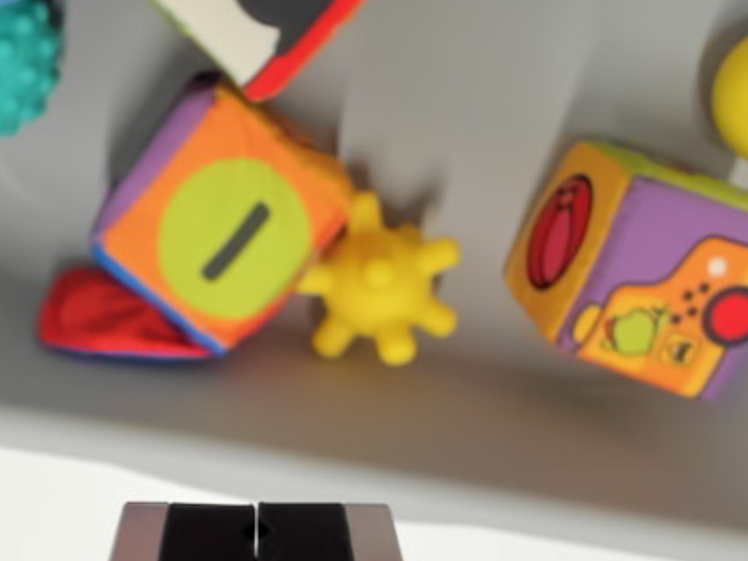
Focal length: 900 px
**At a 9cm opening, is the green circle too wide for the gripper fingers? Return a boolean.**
false

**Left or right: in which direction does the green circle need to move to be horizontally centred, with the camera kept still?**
right

